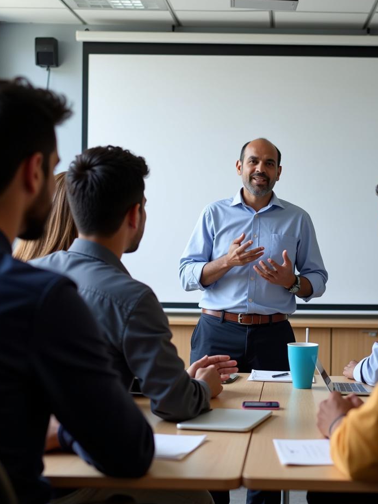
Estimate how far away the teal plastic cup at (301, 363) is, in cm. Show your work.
Edges: (302, 342), (302, 389)
True size ≈ 15.0 cm
Size in pixels = 389 − 342 = 47 px
Focal length ≈ 640 px
Distance from the camera = focal length × true size ÷ size in pixels = 640 × 15.0 ÷ 47 = 204.3 cm
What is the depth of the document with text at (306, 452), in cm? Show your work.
Edges: (276, 452), (330, 452)
True size ≈ 11.7 cm
Size in pixels = 330 − 276 = 54 px
Distance from the camera = focal length × true size ÷ size in pixels = 640 × 11.7 ÷ 54 = 138.7 cm
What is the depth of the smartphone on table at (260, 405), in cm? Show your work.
Edges: (242, 405), (279, 405)
True size ≈ 10.7 cm
Size in pixels = 279 − 242 = 37 px
Distance from the camera = focal length × true size ÷ size in pixels = 640 × 10.7 ÷ 37 = 185.1 cm
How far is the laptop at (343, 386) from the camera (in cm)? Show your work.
Edges: (315, 366), (369, 395)
True size ≈ 19.8 cm
Size in pixels = √((369 − 315)² + (395 − 366)²) = 61 px
Distance from the camera = focal length × true size ÷ size in pixels = 640 × 19.8 ÷ 61 = 207.7 cm
